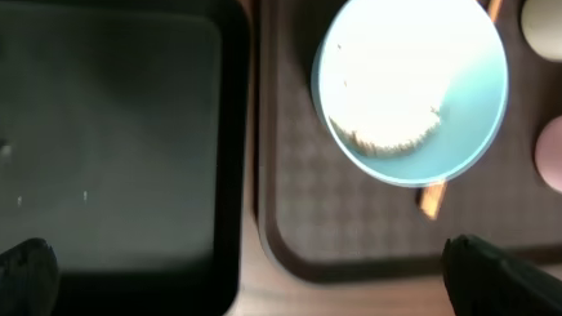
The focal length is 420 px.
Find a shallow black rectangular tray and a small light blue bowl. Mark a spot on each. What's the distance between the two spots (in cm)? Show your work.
Shallow black rectangular tray: pixel (39, 90), depth ≈ 24.0 cm
Small light blue bowl: pixel (411, 8), depth ≈ 26.3 cm
Difference in the image plane ≈ 23.0 cm
Depth difference = 26.3 - 24.0 = 2.3 cm
Distance = √(difference in the image plane² + depth difference²) = √(23.0² + 2.3²) = 23.1 cm
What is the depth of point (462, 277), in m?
0.089
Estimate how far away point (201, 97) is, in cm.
26.0
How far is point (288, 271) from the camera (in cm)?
26.6
